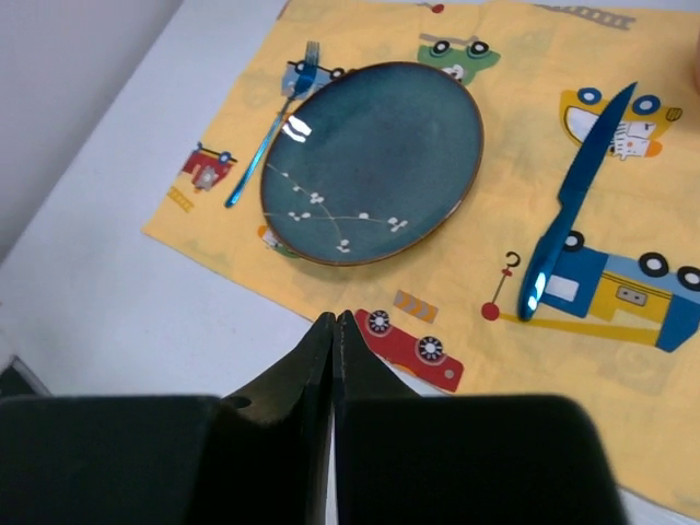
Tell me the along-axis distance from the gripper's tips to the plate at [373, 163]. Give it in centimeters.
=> 25.4 cm or so.
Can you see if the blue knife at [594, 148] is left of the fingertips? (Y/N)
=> N.
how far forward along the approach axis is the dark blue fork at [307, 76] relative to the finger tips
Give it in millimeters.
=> That'd be 407 mm.
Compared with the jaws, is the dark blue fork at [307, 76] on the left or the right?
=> I'm going with left.
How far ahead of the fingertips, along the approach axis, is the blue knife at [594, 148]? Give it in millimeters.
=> Around 203 mm to go.
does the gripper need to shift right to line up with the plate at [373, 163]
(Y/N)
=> Y.
